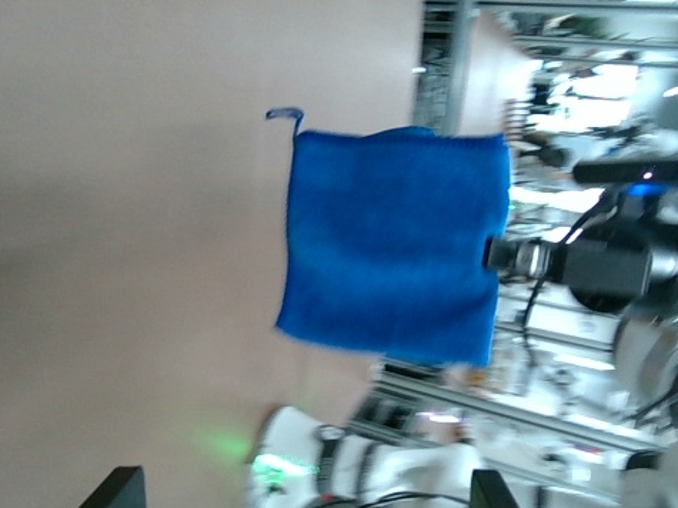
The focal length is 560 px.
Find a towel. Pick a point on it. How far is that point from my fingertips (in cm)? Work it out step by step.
Where the fingertips would meet: at (307, 502), depth ≈ 16.4 cm
Towel: at (396, 244), depth ≈ 40.5 cm
Forward = object depth - fingertip depth = 40.5 - 16.4 = 24.1 cm
Right of the fingertips ≈ 4.9 cm
Down from the fingertips ≈ -9.8 cm
Total distance = √(forward² + right² + down²) = √(24.1² + 4.9² + (-9.8)²) = 26.5 cm
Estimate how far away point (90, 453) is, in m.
0.608
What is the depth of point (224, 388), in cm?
84.7
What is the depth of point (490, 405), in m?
1.710
